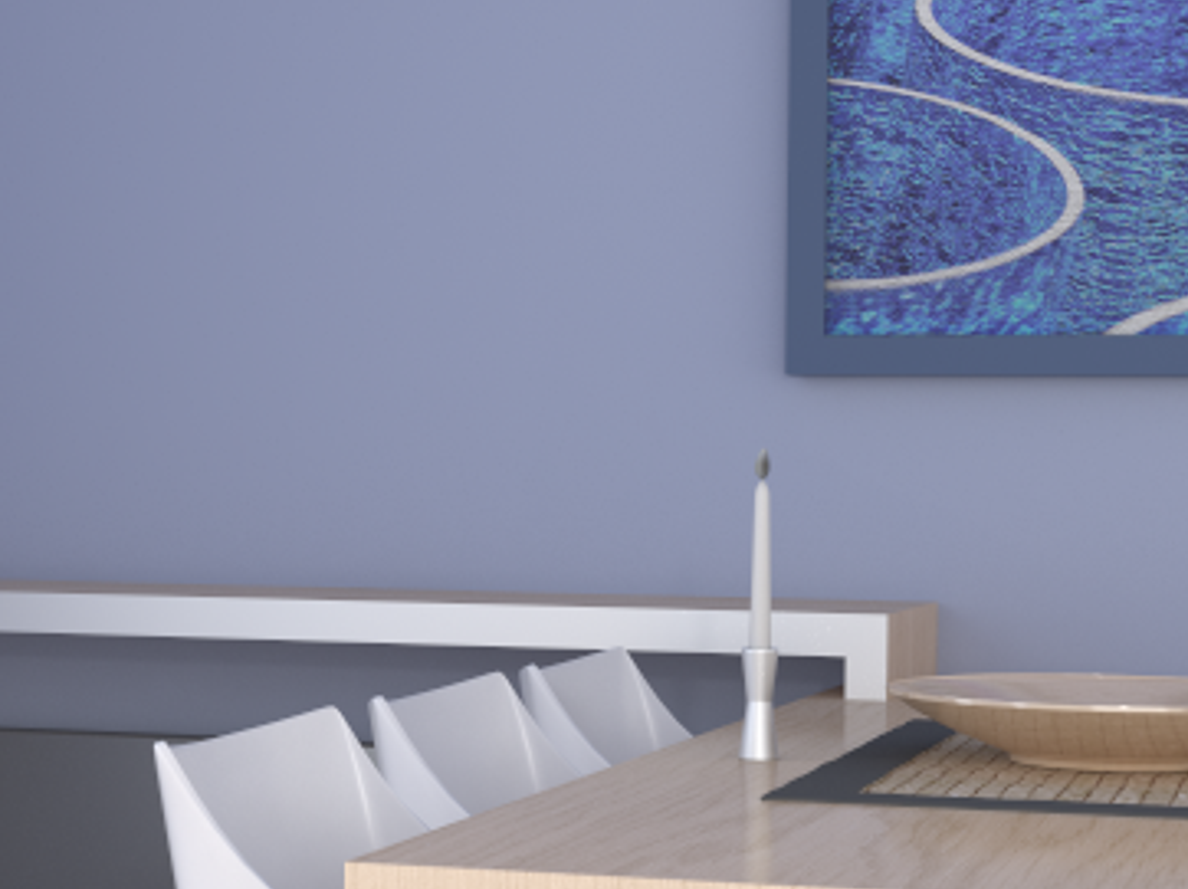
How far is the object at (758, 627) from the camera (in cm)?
324.9
